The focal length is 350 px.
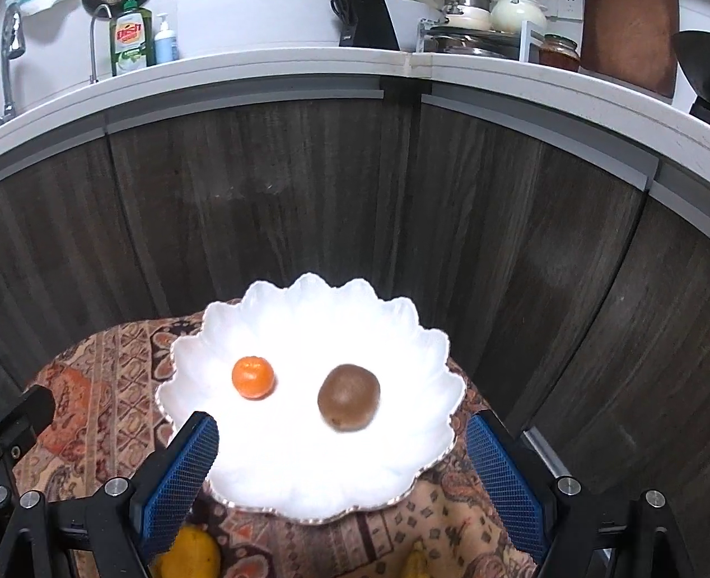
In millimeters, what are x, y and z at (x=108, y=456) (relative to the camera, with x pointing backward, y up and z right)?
(-264, -170, -259)

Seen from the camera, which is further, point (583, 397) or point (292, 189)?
point (292, 189)

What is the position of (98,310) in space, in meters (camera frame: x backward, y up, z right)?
(-0.462, -0.026, -0.427)

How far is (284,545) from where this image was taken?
0.23 m

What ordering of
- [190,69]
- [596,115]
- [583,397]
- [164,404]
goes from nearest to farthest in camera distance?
[596,115] → [164,404] → [583,397] → [190,69]

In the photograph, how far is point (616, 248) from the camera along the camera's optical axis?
0.24 m

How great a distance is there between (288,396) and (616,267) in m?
0.35

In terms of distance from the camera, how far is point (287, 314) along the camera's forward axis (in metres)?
0.40

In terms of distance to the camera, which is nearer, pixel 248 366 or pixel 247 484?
pixel 247 484

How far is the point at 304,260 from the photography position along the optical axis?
581mm

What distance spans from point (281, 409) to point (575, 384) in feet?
1.03

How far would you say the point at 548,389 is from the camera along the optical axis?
1.124 ft

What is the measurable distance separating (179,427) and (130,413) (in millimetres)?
116

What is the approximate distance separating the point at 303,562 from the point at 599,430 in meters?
0.32

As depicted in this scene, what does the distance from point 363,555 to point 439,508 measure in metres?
0.08

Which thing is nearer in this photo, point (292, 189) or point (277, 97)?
point (277, 97)

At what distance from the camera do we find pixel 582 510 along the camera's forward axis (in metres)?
0.06

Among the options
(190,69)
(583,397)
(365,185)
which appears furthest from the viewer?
(365,185)

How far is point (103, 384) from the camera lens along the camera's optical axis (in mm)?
336

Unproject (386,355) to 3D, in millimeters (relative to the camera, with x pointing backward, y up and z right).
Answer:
(-377, -73, 35)

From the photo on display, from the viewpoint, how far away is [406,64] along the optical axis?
0.42 meters

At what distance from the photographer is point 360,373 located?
320 mm

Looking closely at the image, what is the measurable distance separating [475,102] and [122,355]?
54.5 centimetres
